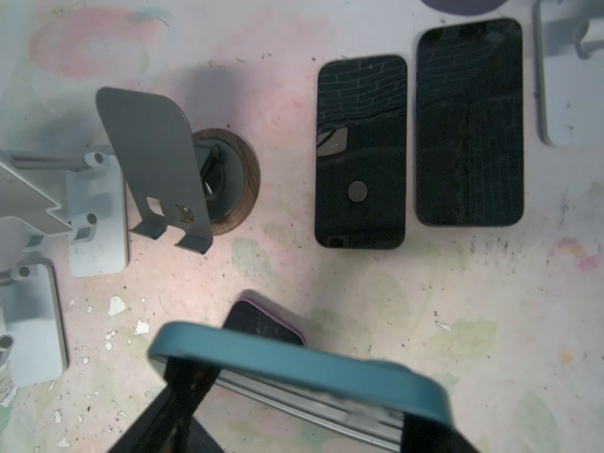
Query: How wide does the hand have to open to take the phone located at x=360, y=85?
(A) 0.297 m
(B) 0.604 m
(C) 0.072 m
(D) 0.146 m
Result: (C)
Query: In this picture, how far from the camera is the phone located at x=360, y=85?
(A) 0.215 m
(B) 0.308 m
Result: (A)
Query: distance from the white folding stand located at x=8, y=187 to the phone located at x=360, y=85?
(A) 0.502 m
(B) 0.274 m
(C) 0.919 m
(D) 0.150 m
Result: (B)
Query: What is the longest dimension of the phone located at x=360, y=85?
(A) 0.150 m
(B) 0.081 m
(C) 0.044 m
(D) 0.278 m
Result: (A)
